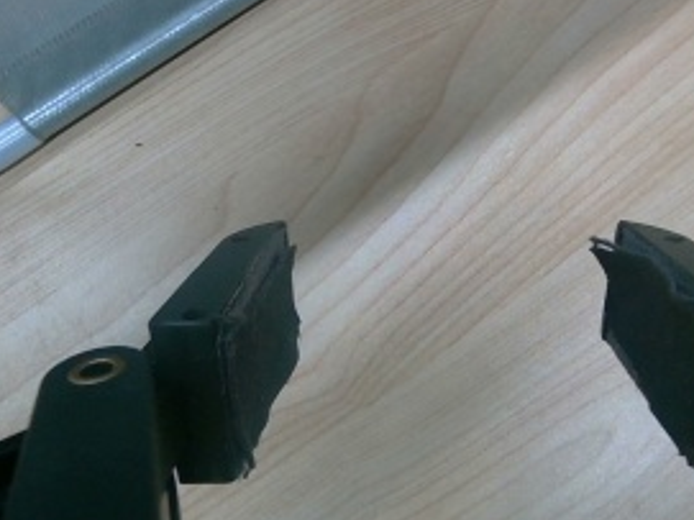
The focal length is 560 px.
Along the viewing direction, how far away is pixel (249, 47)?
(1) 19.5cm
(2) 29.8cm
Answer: 1
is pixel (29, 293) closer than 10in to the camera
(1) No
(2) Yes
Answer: 2
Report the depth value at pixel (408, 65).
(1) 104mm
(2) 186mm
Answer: 2
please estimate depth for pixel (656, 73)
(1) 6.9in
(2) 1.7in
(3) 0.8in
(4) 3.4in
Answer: 1
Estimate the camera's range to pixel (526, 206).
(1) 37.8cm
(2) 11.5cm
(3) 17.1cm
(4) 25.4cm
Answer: 3
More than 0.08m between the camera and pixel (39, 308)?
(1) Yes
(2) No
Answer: 1
